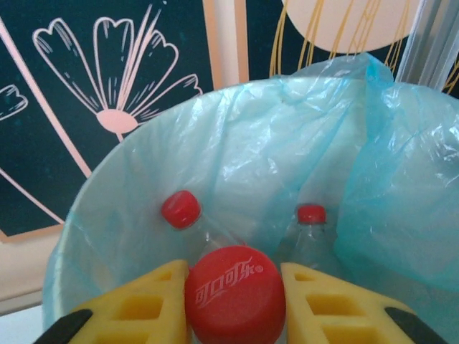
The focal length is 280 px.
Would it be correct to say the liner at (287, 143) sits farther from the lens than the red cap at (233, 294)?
Yes

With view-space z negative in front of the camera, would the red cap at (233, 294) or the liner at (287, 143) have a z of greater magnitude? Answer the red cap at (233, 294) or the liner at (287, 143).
The liner

